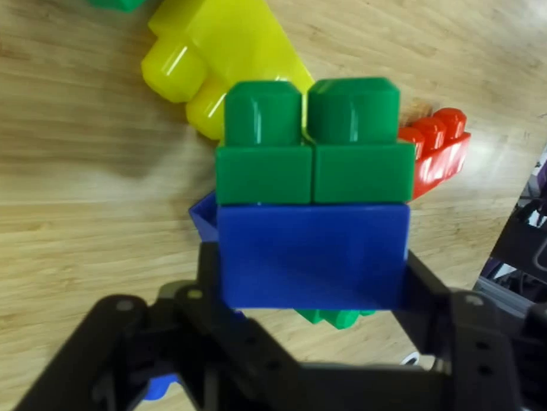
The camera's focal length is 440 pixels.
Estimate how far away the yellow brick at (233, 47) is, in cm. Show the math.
Real size: about 6.2 cm
Edges: (158, 94), (277, 21)
Apparent size = sqrt((277 - 158)^2 + (94 - 21)^2) = 140 px
Depth = focal length * real size / apparent size = 440 * 6.2 / 140 = 19.5 cm
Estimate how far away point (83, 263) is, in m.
0.223
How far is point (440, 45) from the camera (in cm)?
34.6
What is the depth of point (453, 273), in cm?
61.9
